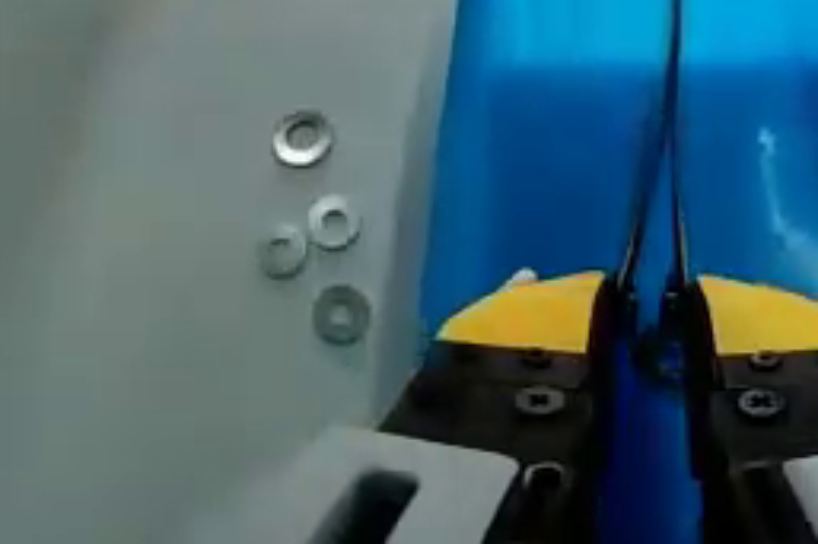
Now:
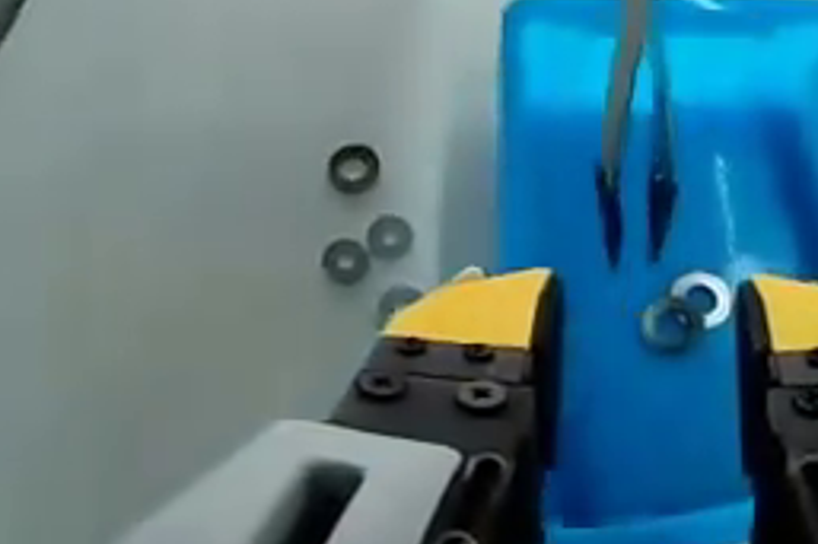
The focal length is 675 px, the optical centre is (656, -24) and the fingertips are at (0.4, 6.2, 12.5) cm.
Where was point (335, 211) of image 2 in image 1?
[282, 187]
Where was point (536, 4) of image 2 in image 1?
out of view
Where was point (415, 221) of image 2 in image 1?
[374, 200]
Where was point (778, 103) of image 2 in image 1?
out of view
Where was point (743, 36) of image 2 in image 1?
out of view
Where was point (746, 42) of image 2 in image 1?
out of view
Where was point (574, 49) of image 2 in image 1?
out of view
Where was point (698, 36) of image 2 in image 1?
out of view
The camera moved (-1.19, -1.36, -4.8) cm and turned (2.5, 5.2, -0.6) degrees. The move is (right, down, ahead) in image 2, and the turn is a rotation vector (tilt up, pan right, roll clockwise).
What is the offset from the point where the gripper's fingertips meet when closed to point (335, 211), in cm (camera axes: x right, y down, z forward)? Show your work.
In image 1: (282, 187)
Lens distortion: noticeable, but triangulation still works here
Without the rotation = (282, 187) rotated by (-2.5, -5.2, 0.6) degrees = (188, 229)
Parallax in x = 188 - 335 = -147 px
Pixels from centre = 188 - 656 = -468 px
Depth = (focal length * move right - pixels from centre * move ahead) / parallax = (675 * (-1.19) - (-468) * (-4.8)) / (-147) = (-803.25 - 2246.4) / (-147) = -3049.65 / (-147) = 20.7 cm
Right of the camera ≈ -11.2 cm
Down from the camera ≈ 8.2 cm
From the fingertips = (right, down, depth) - fingertips = (-11.2, 8.2, 20.7) - (0.4, 6.2, 12.5) = (-11.6, 2.0, 8.2) cm
Would the fingertips close on that exact spot? no
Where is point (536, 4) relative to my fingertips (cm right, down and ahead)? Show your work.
In image 1: out of view, so can't triangulate
Depth by eye ≈ 21.4 cm
Right of the camera = (x - centre x) * depth / focal length = (536 - 656) * 21.4 / 675 = -3.8 cm
Down from the camera = (y - centre y) * depth / focal length = (4 - (-24)) * 21.4 / 675 = 0.9 cm
From the fingertips = (right, down, depth) - fingertips = (-3.8, 0.9, 21.4) - (0.4, 6.2, 12.5) = (-4.2, -5.3, 8.9) cm
Would the fingertips close on that exact spot? no
